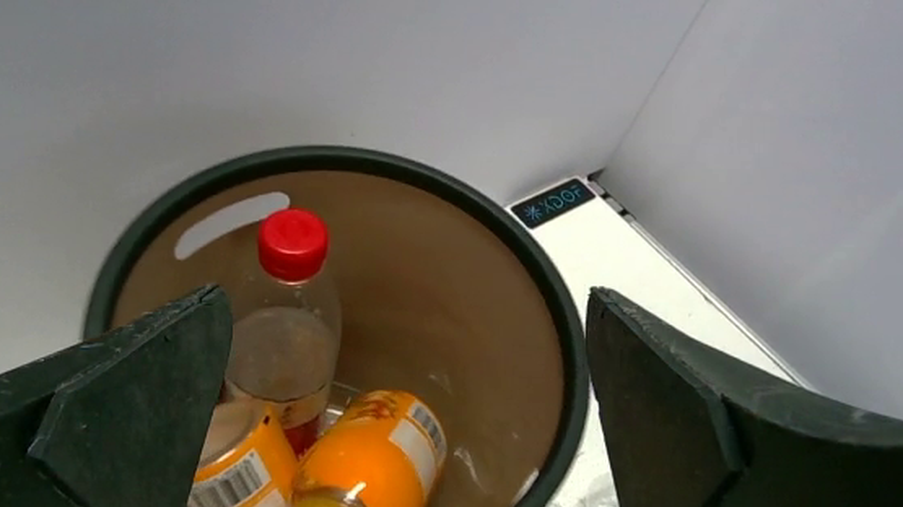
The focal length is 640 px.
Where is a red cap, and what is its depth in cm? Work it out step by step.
Pixel: (295, 236)
Endpoints: (292, 208), (292, 280)
Size in the image = 280 − 208 = 72 px
Real size ≈ 3.3 cm
Distance = focal length × real size ÷ size in the image = 640 × 3.3 ÷ 72 = 29.3 cm
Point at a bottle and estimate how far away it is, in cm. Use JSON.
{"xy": [363, 485], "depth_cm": 26.1}
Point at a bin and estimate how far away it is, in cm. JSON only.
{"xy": [461, 317], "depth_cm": 32.7}
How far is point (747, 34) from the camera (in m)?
0.591
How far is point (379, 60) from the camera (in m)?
0.397
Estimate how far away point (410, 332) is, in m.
0.353
